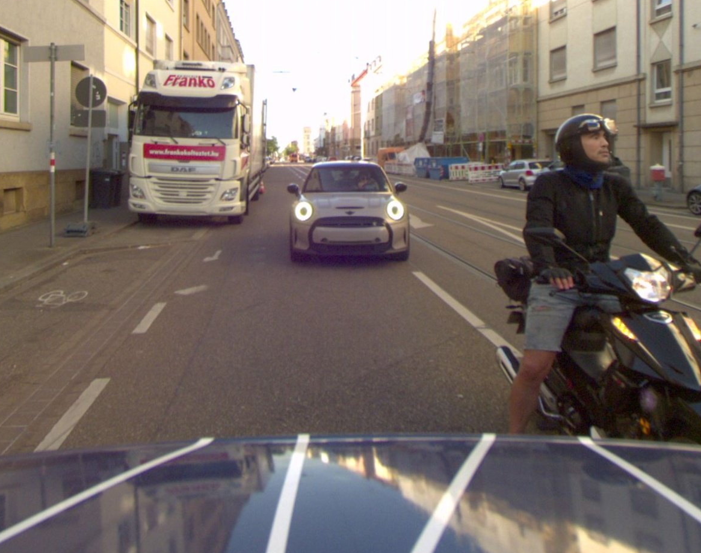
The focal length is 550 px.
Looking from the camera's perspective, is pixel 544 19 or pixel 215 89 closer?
pixel 215 89

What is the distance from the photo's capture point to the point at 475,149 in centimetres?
4129

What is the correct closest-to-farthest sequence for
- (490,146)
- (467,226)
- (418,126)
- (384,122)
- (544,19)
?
(467,226) < (544,19) < (490,146) < (418,126) < (384,122)

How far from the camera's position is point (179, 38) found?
25.8 metres

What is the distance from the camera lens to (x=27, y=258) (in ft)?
26.8

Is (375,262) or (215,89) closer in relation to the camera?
(375,262)

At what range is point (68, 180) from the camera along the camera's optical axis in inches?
502

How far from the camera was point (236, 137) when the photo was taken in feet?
36.2

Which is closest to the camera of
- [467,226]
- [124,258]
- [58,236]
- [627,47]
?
[124,258]

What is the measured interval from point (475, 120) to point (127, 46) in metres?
24.7

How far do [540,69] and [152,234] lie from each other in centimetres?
2634

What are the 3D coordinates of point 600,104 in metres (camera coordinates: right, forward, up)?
(11.42, 25.18, 7.95)

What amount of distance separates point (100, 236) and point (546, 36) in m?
27.6

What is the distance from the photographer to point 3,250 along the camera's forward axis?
8.75 metres

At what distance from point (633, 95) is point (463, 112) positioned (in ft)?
52.1

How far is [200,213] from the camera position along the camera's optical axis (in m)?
11.2

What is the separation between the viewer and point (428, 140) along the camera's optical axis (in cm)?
5417

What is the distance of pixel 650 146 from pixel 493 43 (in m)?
13.1

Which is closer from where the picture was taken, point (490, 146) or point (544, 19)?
point (544, 19)

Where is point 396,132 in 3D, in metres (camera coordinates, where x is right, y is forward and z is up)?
(4.95, 59.44, 15.96)

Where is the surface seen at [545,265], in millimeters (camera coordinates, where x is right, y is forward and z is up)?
(874, 2626, 68)

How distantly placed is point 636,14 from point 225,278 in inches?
888

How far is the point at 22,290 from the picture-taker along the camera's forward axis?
6515 millimetres
